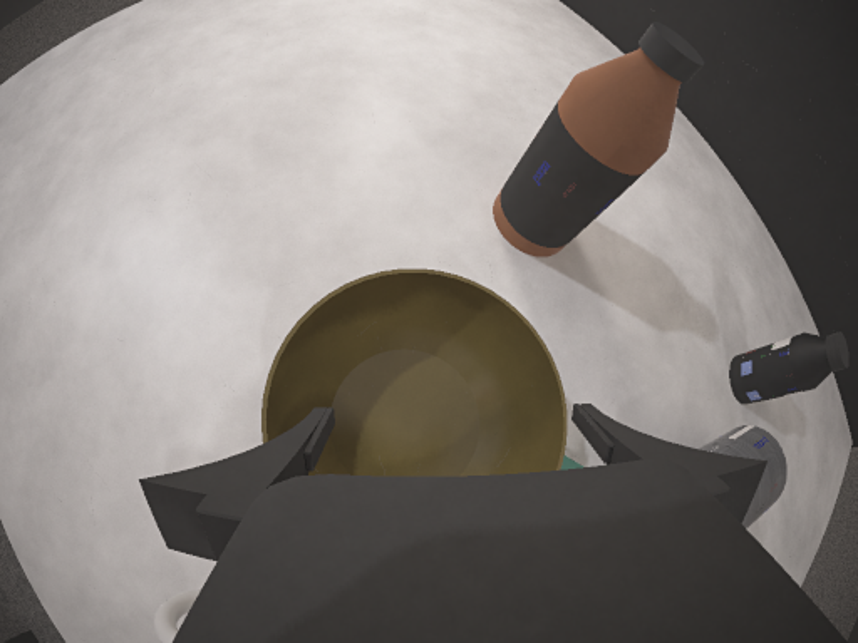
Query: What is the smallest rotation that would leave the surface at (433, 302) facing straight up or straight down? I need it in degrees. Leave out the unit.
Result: 69
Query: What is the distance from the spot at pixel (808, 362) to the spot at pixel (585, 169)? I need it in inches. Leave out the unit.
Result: 9.7
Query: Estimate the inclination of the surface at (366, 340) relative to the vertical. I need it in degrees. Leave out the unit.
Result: 46
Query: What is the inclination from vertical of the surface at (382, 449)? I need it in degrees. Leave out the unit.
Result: 90
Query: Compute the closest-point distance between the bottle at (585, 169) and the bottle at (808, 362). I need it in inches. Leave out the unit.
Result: 8.1
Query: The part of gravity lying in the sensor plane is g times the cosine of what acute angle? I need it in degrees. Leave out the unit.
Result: 69
